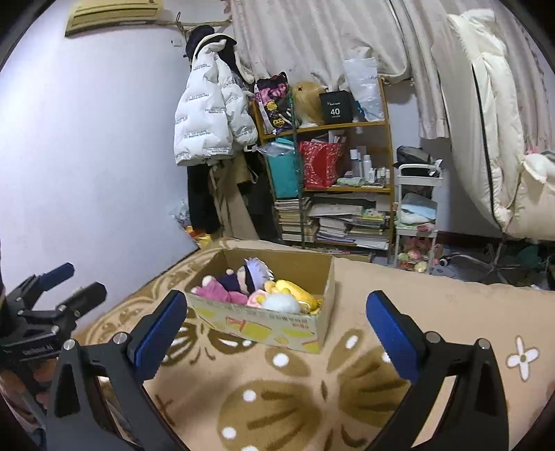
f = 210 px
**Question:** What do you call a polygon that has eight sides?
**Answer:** A polygon with eight sides is called an octagon.

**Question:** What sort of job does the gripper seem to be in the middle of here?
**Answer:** Sorting soft toys with a box

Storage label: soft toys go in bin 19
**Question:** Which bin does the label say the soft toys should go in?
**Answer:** Bin 19

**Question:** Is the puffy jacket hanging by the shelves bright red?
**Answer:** No, it's white

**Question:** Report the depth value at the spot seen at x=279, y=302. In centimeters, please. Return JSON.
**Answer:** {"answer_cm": 30.0}

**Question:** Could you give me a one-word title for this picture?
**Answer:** Bedroom

